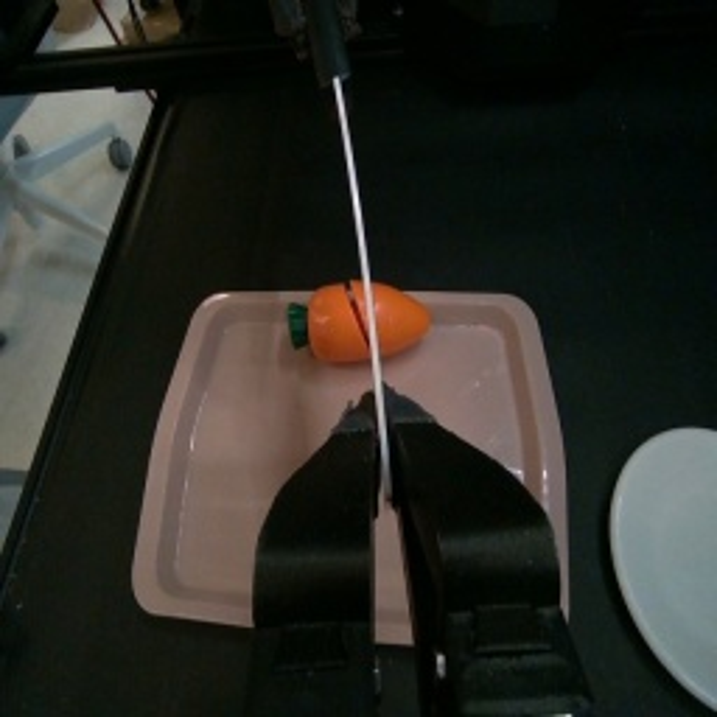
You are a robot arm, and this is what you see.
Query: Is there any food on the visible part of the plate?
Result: No, the visible part of the plate is empty.
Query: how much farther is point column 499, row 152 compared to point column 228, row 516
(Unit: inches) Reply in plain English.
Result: Along the optical axis, point column 499, row 152 is offset behind point column 228, row 516 by 4.1 in.
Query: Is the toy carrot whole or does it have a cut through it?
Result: The toy carrot has a slanted cut through it, with its two parts still next to each other.
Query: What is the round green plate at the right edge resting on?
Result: The plate at the right edge is white or pale grey, not green, and it rests on the black table surface.
